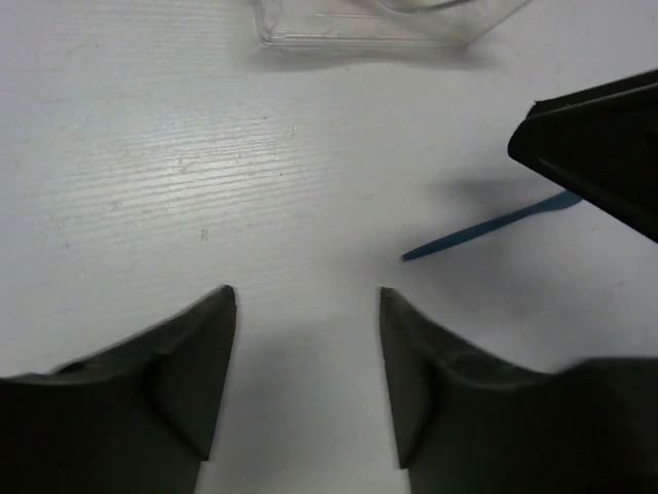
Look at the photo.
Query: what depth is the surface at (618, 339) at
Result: 0.324 metres
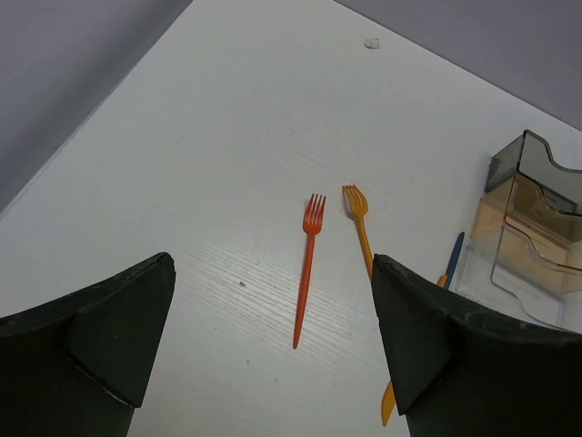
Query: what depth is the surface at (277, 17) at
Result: 0.548 metres
